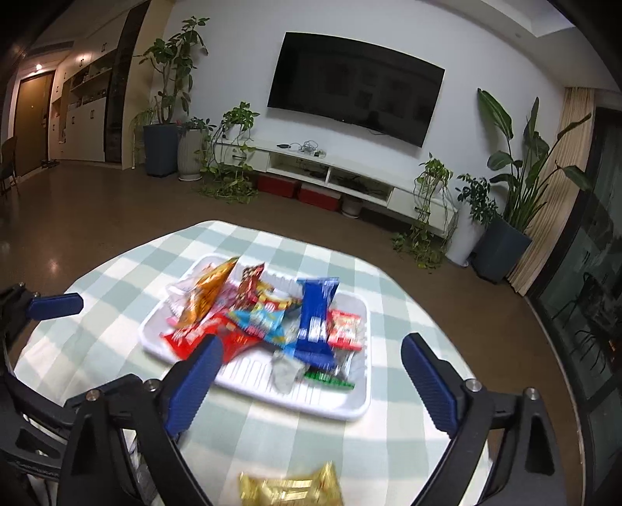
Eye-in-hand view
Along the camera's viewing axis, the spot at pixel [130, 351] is 21.4 cm out.
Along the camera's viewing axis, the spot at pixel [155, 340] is 22.2 cm out.
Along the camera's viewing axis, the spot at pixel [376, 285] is 44.4 cm out.
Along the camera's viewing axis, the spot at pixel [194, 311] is 24.8 cm out.
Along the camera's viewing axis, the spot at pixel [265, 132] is 189.3 cm out.
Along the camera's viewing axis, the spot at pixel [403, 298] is 42.8 cm out.
